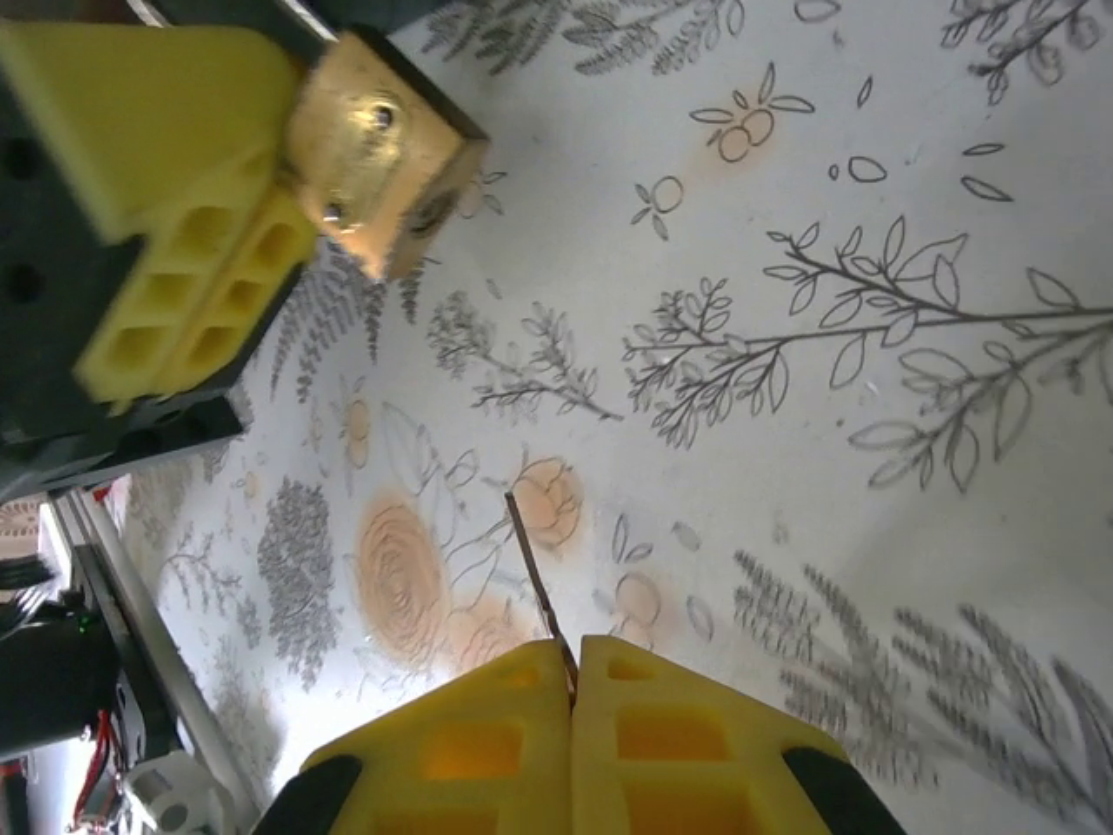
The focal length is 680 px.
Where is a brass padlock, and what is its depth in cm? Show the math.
Pixel: (383, 155)
Endpoints: (303, 87), (442, 221)
Size in pixels = sqrt((442 - 303)^2 + (221 - 87)^2) = 193 px
Real size ≈ 2.9 cm
Distance from the camera = focal length * real size / size in pixels = 680 * 2.9 / 193 = 10.2 cm
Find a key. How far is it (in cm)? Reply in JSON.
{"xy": [536, 574], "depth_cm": 12.7}
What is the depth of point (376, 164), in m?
0.10
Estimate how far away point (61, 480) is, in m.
0.12
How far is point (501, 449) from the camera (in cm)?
13.5
